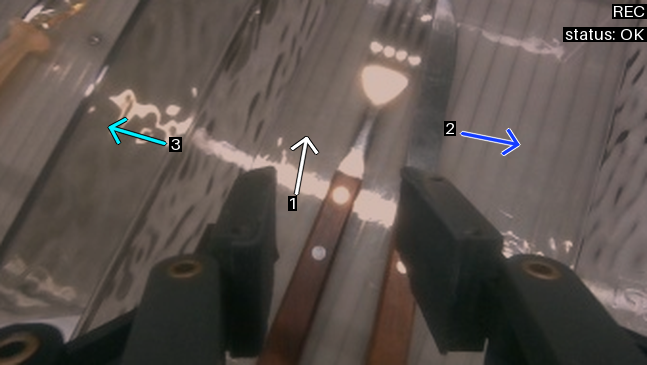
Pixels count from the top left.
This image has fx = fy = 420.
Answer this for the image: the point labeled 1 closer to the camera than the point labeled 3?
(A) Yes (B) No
B
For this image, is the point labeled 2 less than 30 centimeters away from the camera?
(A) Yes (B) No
A
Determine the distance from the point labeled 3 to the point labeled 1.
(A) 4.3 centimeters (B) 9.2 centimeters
B
